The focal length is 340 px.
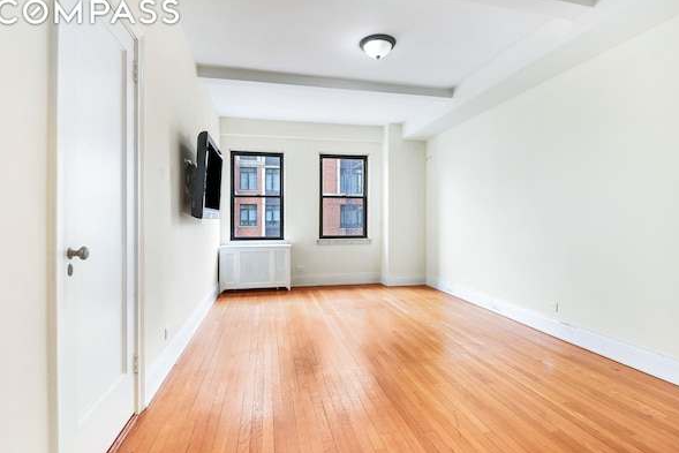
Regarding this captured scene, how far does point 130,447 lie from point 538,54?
408 cm

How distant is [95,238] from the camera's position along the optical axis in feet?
5.07

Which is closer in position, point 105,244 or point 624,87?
point 105,244

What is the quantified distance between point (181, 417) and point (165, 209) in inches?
55.3

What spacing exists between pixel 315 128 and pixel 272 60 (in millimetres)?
2369

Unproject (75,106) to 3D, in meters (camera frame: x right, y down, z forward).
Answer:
(-1.07, -0.49, 1.36)

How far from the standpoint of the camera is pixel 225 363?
273 centimetres

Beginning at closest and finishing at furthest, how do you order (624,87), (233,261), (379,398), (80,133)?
(80,133) → (379,398) → (624,87) → (233,261)

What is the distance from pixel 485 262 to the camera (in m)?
4.48

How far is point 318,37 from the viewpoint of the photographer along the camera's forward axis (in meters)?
3.12

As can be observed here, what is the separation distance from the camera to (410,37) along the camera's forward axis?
3140mm

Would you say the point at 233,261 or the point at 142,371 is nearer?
the point at 142,371

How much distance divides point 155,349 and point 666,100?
13.3ft

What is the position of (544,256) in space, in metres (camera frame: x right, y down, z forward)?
(2.15, 0.31, 3.53)

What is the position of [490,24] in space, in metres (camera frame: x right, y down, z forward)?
(1.32, -1.77, 2.93)

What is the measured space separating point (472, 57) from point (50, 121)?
3624 mm

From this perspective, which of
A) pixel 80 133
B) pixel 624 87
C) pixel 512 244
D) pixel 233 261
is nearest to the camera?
pixel 80 133

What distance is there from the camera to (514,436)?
1.81 m

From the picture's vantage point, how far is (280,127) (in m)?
5.81

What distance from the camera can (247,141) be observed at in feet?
18.8

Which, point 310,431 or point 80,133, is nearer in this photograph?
point 80,133

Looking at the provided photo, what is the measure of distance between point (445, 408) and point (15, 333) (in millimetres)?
2094

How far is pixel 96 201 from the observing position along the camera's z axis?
1554mm
